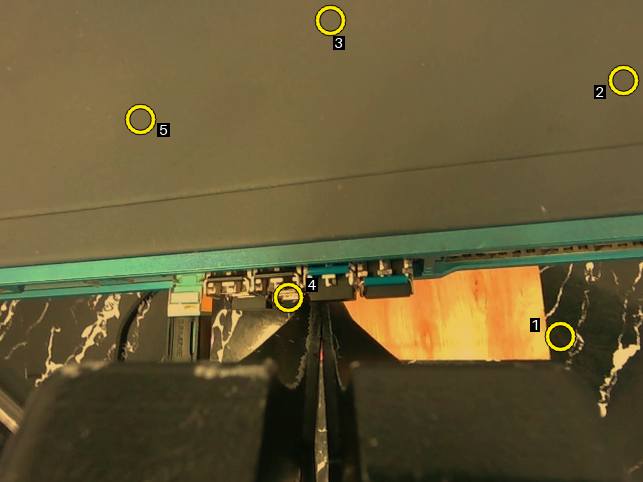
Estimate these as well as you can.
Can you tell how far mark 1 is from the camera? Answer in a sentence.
It's about 36.4 centimeters away.
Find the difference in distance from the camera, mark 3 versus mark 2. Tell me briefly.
2.2 centimeters more distance.
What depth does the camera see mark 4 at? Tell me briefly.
11.8 centimeters from the camera.
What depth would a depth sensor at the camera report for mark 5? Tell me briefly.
Depth: 11.7 centimeters.
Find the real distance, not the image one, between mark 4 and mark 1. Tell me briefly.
Approximately 34.5 centimeters.
